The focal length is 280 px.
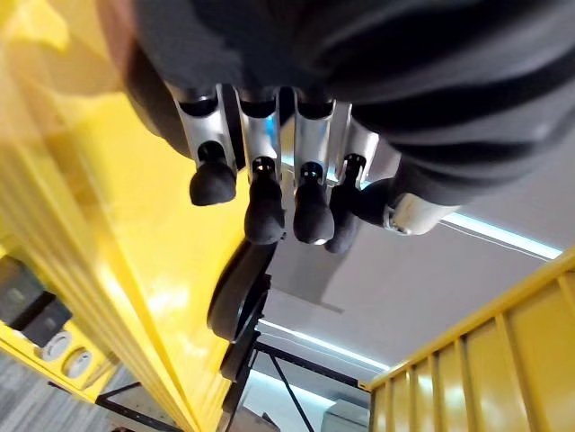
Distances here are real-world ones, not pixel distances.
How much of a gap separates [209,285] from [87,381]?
101.3 cm

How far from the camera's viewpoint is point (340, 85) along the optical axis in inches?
2.45

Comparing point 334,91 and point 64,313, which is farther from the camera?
point 64,313

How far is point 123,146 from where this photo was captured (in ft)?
0.47

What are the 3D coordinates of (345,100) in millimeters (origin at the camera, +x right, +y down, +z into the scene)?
(12, -31, 67)

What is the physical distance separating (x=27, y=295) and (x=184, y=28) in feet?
2.69

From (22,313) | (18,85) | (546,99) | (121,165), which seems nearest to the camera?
(546,99)

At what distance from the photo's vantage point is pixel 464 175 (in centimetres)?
6.8

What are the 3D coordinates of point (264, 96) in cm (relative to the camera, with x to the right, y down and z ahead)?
(-1.0, -4.5, 9.4)

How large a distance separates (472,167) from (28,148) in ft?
0.47

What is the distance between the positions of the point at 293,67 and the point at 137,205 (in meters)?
0.14

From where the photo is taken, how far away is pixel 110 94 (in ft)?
0.41

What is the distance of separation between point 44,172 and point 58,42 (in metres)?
0.05

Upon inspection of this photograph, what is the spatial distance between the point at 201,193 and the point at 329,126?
54mm

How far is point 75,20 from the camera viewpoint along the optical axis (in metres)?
0.10

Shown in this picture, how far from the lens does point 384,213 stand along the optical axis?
0.343ft

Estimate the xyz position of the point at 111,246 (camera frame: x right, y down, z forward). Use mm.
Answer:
(-104, 8, 161)

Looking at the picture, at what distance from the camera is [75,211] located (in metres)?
0.13

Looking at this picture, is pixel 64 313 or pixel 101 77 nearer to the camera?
pixel 101 77

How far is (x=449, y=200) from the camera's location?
0.269ft

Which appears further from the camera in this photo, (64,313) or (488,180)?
(64,313)

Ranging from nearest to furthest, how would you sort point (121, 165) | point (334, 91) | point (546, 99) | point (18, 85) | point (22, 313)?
point (546, 99) < point (334, 91) < point (18, 85) < point (121, 165) < point (22, 313)

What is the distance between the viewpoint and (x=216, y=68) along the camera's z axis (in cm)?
7.8
